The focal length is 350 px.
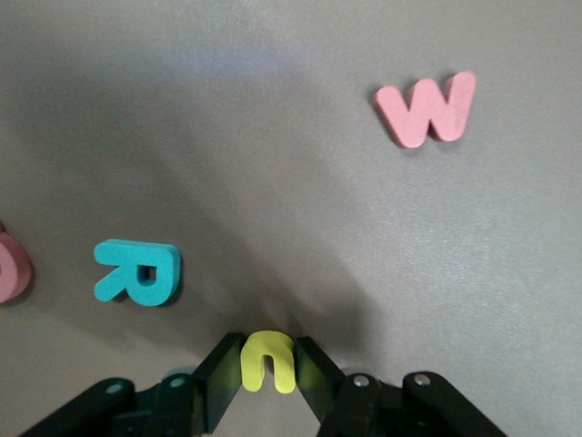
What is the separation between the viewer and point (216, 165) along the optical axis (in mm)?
144

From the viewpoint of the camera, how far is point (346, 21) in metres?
0.134

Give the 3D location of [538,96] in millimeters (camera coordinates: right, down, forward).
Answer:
(94, -47, 134)

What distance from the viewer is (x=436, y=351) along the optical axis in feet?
0.493

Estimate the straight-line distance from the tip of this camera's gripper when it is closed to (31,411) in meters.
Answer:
0.117

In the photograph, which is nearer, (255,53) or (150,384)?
(255,53)

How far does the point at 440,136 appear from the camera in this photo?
0.428 feet

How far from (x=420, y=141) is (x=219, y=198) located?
8.2cm

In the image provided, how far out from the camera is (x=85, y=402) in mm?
101

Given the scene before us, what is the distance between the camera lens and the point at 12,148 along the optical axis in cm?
14.8

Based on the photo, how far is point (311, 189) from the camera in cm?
14.4

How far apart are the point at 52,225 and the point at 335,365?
0.133 metres

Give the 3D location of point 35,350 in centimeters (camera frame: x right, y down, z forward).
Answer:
(-11.9, 6.0, 16.1)

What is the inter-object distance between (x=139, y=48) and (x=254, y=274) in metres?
0.103

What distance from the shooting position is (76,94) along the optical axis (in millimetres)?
144

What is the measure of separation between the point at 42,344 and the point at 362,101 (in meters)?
0.178

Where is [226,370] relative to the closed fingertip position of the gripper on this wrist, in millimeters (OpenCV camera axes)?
(-14, -4, -35)

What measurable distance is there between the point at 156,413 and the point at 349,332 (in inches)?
3.29

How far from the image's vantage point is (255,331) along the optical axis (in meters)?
0.153

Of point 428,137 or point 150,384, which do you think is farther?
point 150,384

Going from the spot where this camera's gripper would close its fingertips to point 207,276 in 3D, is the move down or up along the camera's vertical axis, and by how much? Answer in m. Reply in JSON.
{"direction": "up", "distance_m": 0.036}

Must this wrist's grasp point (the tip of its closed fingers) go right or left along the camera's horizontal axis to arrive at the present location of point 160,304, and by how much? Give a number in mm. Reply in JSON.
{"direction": "left", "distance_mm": 47}

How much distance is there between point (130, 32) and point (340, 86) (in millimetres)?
86

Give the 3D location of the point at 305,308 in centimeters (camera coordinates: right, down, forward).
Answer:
(0.5, 3.8, 15.1)
